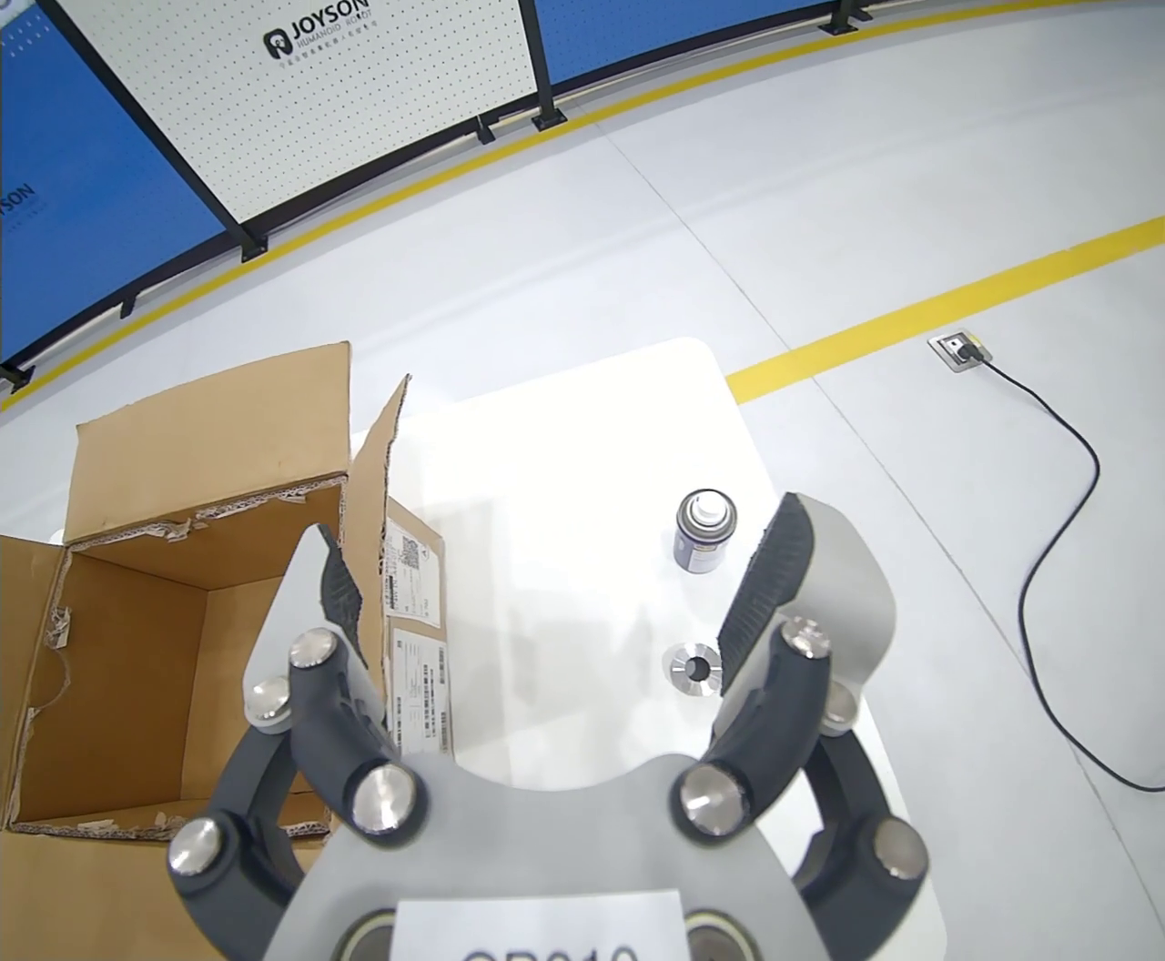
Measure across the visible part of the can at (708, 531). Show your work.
True span: about 4.1 cm
Opposite edges: (676, 529), (732, 533)
Span in pixels = sqrt((732 - 676)^2 + (533 - 529)^2) = 56 px
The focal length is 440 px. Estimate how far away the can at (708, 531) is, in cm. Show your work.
Depth = focal length * true span / span in pixels = 440 * 4.1 / 56 = 32.2 cm
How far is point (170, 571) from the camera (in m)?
0.412
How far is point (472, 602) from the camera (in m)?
0.432
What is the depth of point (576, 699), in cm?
38.0
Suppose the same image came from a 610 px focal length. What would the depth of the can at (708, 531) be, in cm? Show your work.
Depth = focal length * true span / span in pixels = 610 * 4.1 / 56 = 44.7 cm
